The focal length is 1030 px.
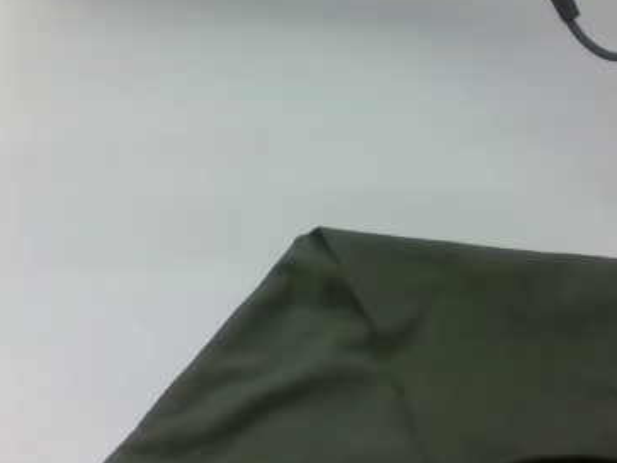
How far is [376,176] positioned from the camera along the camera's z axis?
0.54 metres

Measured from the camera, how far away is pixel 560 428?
39.3 cm

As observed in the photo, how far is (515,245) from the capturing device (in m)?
0.49

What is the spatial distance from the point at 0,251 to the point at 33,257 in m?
0.02

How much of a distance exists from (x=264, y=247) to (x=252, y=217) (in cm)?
2.5

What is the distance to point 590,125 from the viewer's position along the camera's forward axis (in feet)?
1.87

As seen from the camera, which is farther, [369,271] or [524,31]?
[524,31]

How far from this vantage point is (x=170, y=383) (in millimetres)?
418

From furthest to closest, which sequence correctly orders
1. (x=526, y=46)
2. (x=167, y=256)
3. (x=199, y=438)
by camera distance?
(x=526, y=46)
(x=167, y=256)
(x=199, y=438)

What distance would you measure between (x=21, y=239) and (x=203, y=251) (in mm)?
90

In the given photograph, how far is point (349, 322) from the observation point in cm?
44.5

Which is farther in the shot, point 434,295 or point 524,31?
point 524,31

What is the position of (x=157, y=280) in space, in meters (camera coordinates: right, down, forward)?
(-0.070, 0.022, 0.471)

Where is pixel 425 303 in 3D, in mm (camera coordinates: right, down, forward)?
(51, 31, 448)

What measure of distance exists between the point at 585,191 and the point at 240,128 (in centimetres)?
18.9

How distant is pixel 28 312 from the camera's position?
455 mm

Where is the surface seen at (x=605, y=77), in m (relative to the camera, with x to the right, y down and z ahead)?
(0.175, -0.091, 0.613)

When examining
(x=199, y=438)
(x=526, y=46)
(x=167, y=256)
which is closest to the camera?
(x=199, y=438)

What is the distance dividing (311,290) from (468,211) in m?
0.10

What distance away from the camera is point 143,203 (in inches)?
20.44

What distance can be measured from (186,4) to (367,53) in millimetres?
145

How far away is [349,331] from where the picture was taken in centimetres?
44.0

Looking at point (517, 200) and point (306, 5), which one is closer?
point (517, 200)
